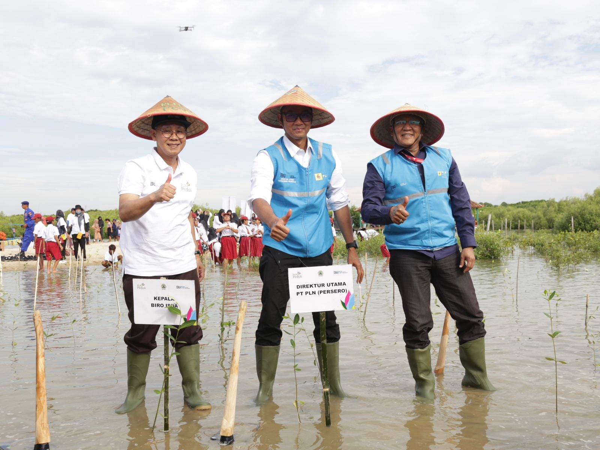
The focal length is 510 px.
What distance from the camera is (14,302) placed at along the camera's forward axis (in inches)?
381

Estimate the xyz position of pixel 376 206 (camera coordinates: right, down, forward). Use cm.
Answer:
(55, -13, 369)

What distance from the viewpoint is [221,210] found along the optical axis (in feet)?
57.8

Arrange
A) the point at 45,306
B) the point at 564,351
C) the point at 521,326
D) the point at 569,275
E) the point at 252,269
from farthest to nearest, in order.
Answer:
the point at 252,269 > the point at 569,275 > the point at 45,306 > the point at 521,326 > the point at 564,351

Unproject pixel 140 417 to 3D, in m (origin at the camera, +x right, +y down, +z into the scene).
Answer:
(-1.10, 1.32, 3.51)

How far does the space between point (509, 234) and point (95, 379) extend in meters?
32.4

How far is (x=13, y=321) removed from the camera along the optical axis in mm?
6992

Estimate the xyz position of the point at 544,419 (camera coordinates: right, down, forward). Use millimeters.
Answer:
(1574, 1251, 3291)

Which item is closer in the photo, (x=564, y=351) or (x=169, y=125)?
(x=169, y=125)

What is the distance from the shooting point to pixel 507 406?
3.55 metres

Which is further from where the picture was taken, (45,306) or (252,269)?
(252,269)

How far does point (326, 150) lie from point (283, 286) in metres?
1.08

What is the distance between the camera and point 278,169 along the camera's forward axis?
3674 millimetres

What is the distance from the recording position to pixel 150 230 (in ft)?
11.4

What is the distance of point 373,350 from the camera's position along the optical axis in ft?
17.5

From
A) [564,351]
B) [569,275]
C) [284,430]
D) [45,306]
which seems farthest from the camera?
[569,275]

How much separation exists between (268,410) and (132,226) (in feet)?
5.26

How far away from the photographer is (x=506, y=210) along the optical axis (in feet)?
178

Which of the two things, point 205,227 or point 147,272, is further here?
point 205,227

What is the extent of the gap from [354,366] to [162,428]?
201cm

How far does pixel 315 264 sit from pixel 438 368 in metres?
1.57

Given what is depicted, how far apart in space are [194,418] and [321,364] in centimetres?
97

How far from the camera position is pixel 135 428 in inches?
130
